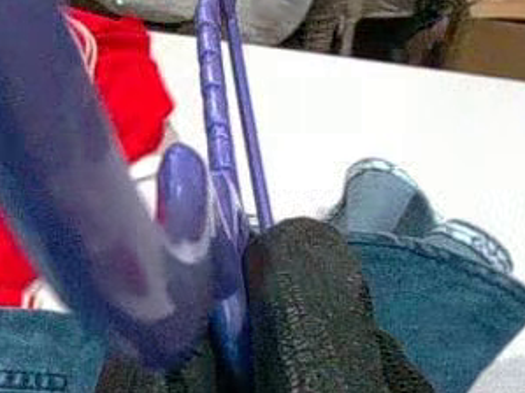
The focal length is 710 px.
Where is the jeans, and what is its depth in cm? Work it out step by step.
Position in the image: (448, 300)
Opposite edges: (348, 176), (497, 354)
Apparent span = sqrt((497 - 348)^2 + (354 - 176)^2) = 232 px
Physical span ≈ 11.9 cm
Depth = focal length * physical span / apparent span = 710 * 11.9 / 232 = 36.4 cm
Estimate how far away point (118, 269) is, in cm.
6.0
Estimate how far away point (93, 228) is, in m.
0.057
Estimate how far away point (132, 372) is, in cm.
6.8
